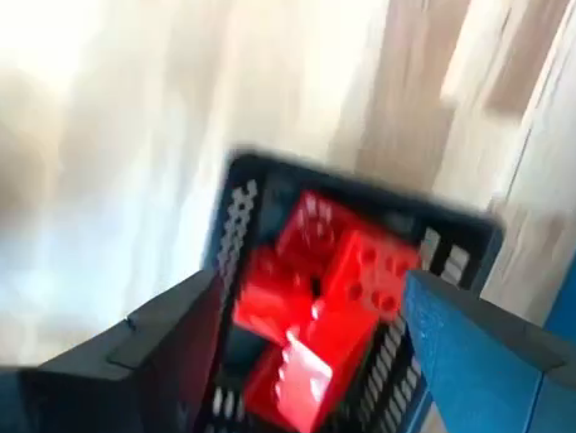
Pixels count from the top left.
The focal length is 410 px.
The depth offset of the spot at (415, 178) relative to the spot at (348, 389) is -0.033m.
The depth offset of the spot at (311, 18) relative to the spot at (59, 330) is -0.041m.
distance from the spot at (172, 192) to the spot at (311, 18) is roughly 0.111m
